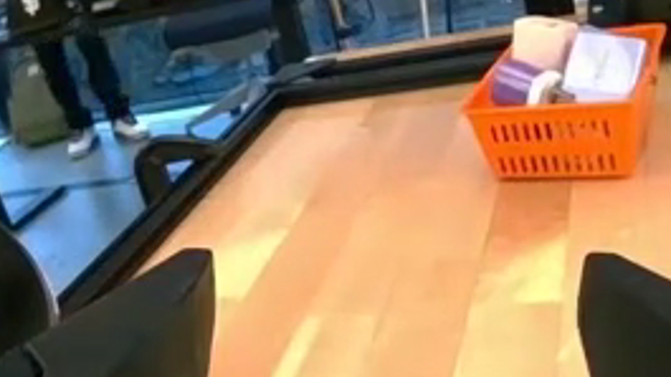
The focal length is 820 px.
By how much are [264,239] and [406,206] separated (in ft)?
0.33

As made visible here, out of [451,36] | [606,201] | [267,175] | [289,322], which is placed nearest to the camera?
[289,322]

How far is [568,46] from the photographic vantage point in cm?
53.9

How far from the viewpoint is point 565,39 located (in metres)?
0.54

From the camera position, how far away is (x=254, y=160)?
711mm

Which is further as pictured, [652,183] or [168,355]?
[652,183]

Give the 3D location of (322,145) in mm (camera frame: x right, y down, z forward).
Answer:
(-11, -38, 703)

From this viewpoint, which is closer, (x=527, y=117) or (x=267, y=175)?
(x=527, y=117)

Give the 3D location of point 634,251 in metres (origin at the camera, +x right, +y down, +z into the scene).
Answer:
(0.159, 0.033, 0.442)

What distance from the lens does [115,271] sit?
1.804 ft

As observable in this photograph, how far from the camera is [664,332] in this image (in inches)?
3.37

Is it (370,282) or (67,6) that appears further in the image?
(67,6)

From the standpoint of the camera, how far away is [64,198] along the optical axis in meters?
3.31

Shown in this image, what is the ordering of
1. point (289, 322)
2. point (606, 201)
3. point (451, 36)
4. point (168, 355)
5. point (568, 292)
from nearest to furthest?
1. point (168, 355)
2. point (568, 292)
3. point (289, 322)
4. point (606, 201)
5. point (451, 36)

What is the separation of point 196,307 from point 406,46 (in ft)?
2.80

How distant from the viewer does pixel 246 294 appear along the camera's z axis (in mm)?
504

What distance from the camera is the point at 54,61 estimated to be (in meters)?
3.71

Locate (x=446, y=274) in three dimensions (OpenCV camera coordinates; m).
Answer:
(0.063, 0.048, 0.470)

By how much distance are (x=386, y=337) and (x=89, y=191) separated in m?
3.05

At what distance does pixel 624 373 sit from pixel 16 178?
3.95 meters

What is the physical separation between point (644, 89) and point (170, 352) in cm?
49.0

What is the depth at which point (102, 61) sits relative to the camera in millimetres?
3618

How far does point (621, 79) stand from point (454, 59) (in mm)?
311
